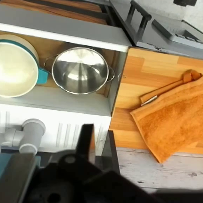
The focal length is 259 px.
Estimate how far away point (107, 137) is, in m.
0.60
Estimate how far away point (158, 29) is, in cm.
70.3
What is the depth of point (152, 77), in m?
0.54
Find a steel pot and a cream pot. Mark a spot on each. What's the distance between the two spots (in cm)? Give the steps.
Steel pot: at (80, 71), depth ≈ 59.3 cm
Cream pot: at (5, 69), depth ≈ 56.7 cm
Offset across the image ≈ 15.9 cm
Depth offset = 59.3 − 56.7 = 2.6 cm
Straight-line distance = √(offset across the image² + depth offset²) = √(15.9² + 2.6²) = 16.1 cm
